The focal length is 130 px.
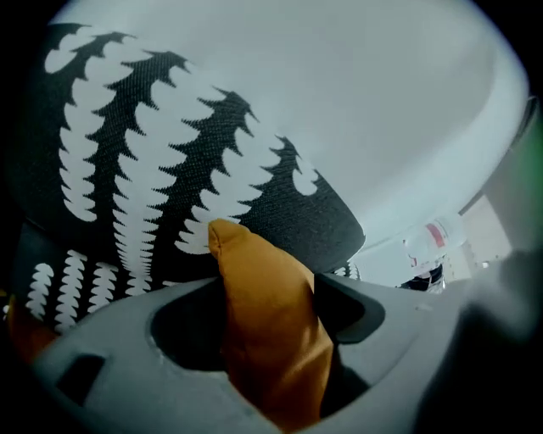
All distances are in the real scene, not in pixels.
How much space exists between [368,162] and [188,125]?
0.844ft

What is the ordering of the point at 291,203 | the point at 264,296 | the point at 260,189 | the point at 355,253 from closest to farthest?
the point at 264,296 < the point at 260,189 < the point at 291,203 < the point at 355,253

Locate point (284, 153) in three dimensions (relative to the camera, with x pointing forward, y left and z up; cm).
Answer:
(11.7, -1.2, 5.9)

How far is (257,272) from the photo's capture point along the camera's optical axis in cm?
7.5

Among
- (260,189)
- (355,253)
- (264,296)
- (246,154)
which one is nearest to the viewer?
(264,296)

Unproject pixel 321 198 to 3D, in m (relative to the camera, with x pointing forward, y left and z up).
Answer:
(0.169, -0.068, 0.022)

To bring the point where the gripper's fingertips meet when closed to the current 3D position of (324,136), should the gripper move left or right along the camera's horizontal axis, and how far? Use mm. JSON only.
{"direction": "right", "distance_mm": 61}

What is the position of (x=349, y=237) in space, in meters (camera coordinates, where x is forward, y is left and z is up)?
(0.317, -0.212, -0.064)

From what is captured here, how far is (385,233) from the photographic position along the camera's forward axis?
58.2 centimetres

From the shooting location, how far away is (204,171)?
8.5 cm

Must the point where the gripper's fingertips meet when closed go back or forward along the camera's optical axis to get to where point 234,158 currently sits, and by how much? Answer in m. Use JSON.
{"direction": "back", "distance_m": 0.020}

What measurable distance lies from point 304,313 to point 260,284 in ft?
0.118

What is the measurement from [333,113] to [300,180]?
0.094 m

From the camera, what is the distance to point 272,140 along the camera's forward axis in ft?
0.350

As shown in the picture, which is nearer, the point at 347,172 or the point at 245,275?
the point at 245,275

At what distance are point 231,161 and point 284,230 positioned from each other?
0.346 ft

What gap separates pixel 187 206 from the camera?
0.096m

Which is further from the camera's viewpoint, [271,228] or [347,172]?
[347,172]

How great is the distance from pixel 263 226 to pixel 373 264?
3.196 feet

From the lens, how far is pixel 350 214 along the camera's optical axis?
0.283m

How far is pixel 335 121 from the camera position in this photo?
12.9cm

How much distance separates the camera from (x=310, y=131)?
13.9cm

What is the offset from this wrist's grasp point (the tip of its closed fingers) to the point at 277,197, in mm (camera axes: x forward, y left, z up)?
(17, 3, 71)

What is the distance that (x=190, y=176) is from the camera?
8.3 cm

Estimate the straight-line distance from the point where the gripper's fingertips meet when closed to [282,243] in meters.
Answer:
0.071

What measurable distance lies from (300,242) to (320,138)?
15.8 cm
